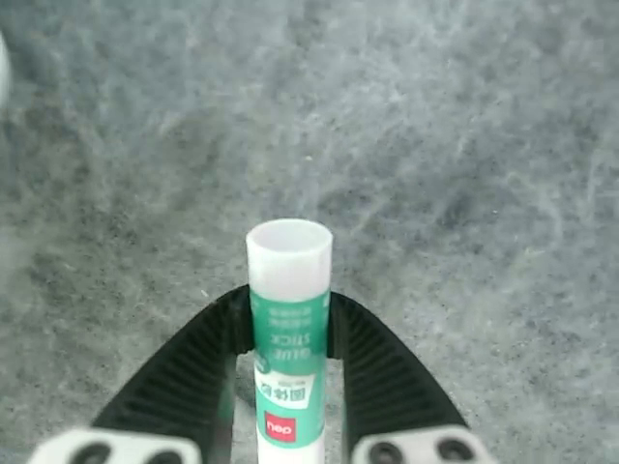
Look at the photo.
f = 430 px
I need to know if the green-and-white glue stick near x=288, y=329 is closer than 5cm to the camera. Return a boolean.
false
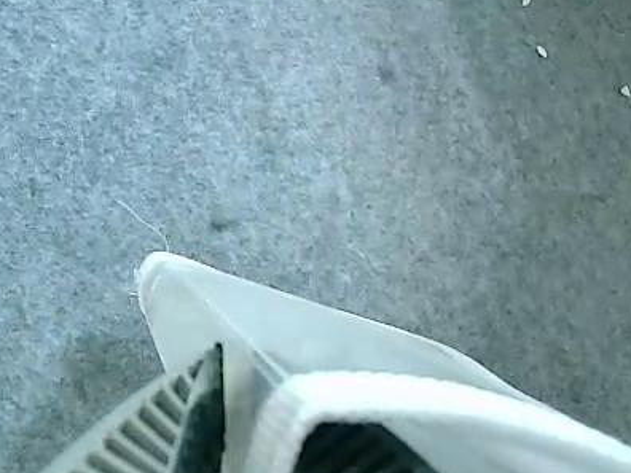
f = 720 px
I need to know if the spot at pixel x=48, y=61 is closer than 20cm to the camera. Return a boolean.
false
